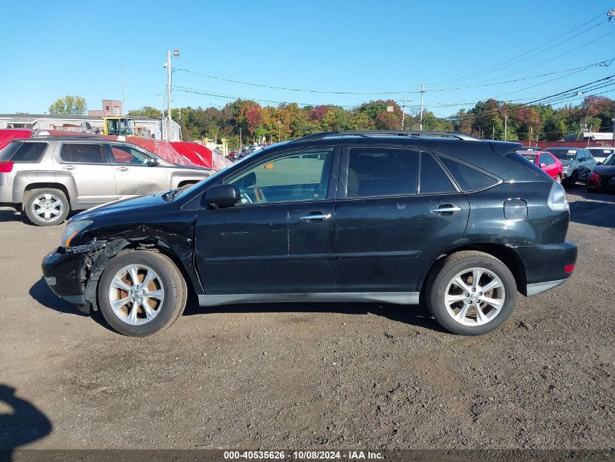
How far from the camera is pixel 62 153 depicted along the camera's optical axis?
34.8 ft

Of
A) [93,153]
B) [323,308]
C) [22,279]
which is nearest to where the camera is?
[323,308]

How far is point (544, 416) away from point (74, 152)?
34.1 ft

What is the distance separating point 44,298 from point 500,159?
205 inches

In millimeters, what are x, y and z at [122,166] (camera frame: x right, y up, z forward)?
(-4070, 1429, 10911)

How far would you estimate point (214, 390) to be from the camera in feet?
12.0

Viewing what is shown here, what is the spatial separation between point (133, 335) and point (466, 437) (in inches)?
120

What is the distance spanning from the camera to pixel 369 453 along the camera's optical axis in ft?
9.66

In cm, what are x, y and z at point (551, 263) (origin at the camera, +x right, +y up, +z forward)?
(226, -30, 458)

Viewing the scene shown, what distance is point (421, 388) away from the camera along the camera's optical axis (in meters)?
3.66

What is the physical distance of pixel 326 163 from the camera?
15.5ft

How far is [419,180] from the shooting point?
4610mm

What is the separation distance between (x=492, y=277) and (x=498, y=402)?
54.5 inches

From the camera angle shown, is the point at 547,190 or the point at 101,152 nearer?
the point at 547,190

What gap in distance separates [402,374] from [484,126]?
66527mm

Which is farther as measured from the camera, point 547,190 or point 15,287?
point 15,287

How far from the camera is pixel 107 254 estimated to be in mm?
4675

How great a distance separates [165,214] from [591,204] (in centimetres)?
1379

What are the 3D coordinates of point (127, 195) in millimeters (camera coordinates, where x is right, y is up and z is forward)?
(-3962, 785, 10880)

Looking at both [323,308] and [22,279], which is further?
[22,279]

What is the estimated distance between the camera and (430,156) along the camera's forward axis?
15.3 feet

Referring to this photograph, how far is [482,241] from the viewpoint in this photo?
14.8 ft

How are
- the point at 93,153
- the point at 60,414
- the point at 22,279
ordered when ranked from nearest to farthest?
the point at 60,414
the point at 22,279
the point at 93,153
